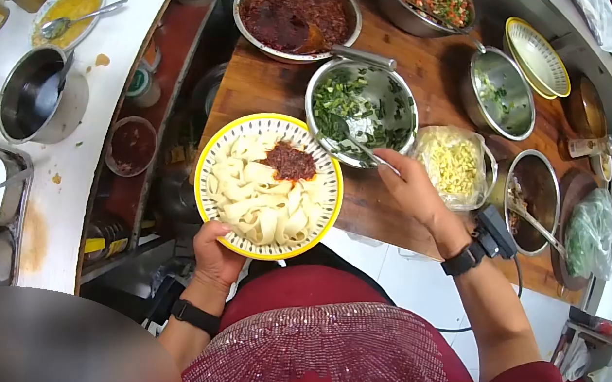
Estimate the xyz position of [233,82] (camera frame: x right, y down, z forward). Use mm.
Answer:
(-118, -185, 470)

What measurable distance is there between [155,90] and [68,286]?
527mm

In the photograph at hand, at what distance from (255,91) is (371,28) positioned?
26.0cm

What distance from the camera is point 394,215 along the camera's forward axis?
51.4cm

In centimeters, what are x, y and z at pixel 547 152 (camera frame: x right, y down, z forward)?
(61.6, -12.1, 57.1)

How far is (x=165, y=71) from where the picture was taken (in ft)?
2.282

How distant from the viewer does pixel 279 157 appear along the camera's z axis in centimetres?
41.2

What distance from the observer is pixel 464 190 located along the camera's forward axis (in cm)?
49.7

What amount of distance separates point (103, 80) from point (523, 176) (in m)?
0.803

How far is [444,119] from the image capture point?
1.760 feet

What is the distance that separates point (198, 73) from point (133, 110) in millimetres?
427

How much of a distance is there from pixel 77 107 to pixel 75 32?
135 mm

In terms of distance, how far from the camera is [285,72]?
49.3 centimetres

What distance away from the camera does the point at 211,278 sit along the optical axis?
1.193 ft

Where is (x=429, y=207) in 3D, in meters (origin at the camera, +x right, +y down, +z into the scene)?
(0.148, 0.017, 0.335)

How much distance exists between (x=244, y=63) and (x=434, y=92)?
1.187ft

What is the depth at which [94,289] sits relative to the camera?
62.8cm

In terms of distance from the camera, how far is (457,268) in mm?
327
